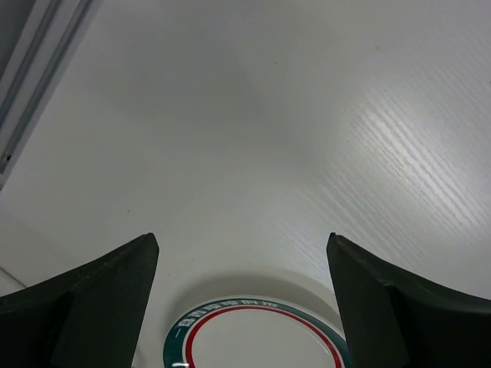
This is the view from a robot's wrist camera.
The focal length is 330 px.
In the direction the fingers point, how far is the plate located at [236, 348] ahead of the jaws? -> 1.6 centimeters
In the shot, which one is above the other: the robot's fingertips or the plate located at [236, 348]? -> the robot's fingertips
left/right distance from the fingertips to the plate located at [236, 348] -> left 1.2 centimeters
